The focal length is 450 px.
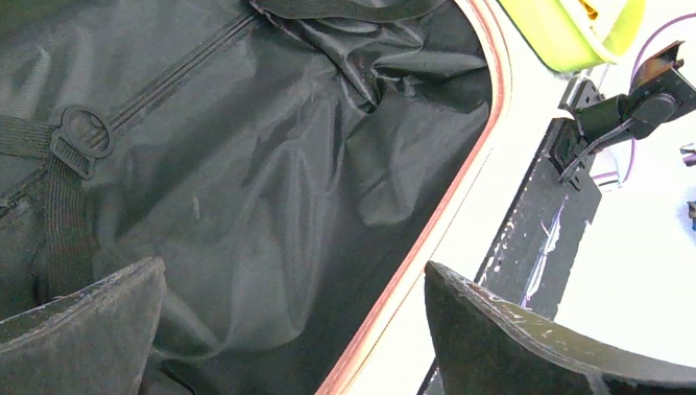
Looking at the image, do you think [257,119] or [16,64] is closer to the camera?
[16,64]

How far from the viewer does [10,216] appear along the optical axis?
0.245 meters

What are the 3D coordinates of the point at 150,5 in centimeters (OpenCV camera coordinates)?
(-14.6, -14.2, 32.5)

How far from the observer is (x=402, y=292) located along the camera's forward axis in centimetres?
27.5

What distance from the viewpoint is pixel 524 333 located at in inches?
3.44

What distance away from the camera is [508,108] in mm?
386

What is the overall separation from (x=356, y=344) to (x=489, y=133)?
8.12 inches

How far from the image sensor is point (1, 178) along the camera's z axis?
245 mm

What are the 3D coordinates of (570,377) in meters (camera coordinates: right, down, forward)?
(0.033, 0.027, 0.068)

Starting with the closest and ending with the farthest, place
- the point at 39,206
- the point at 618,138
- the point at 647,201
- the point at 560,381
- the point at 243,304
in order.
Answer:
the point at 560,381, the point at 39,206, the point at 243,304, the point at 618,138, the point at 647,201

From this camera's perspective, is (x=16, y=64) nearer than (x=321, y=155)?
Yes

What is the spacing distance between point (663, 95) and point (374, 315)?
19.38 inches

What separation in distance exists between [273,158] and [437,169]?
12.8cm

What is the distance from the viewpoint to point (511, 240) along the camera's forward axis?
53.1 cm

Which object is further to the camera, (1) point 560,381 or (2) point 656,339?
(2) point 656,339

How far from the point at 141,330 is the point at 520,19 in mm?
659

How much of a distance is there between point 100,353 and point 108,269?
0.605 ft

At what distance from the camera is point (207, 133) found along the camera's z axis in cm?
32.8

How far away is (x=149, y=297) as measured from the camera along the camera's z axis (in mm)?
131

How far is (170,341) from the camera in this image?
0.275 m

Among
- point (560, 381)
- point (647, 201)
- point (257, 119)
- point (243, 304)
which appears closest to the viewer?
point (560, 381)

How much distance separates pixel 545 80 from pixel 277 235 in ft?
1.670

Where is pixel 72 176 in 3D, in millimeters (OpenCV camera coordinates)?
(-174, -14, 270)
